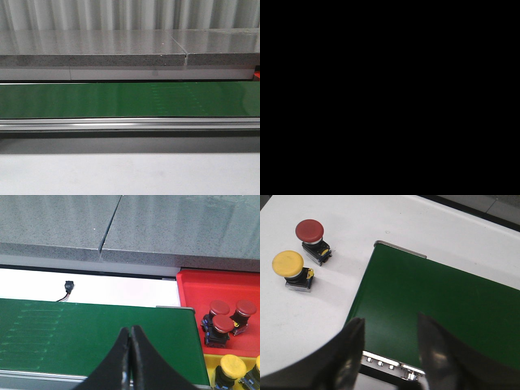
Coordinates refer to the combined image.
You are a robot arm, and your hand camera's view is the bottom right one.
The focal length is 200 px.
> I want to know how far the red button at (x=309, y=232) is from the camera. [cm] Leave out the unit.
28.5
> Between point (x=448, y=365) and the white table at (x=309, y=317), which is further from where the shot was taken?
white table at (x=309, y=317)
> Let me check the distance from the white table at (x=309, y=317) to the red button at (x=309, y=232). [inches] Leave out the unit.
5.1
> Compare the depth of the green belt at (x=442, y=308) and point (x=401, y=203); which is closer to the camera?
green belt at (x=442, y=308)
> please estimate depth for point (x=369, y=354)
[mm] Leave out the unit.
238
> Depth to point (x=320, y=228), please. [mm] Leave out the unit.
290
